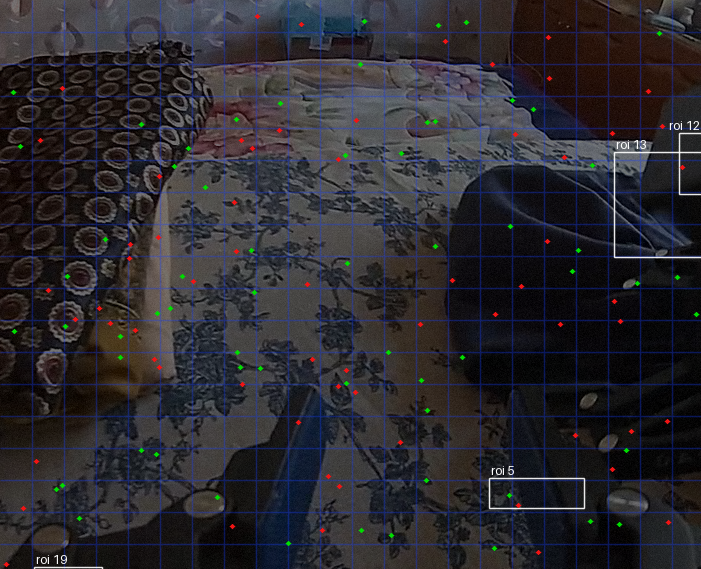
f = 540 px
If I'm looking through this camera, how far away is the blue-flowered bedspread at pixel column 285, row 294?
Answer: 30.4 centimeters
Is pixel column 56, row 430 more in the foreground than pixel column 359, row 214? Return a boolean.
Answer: true
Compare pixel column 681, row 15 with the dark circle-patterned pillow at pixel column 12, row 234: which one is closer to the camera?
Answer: the dark circle-patterned pillow at pixel column 12, row 234
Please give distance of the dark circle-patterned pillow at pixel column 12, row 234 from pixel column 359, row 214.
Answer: 23.3 centimeters
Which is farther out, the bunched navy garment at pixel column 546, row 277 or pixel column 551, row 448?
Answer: the bunched navy garment at pixel column 546, row 277
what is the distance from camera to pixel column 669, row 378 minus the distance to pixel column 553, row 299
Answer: -9.9 centimeters
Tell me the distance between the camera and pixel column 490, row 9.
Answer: 208.1 centimeters
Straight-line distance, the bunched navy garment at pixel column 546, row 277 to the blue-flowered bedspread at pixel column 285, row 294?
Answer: 14.5 centimeters
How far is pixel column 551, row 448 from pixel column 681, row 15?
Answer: 203.7 centimeters
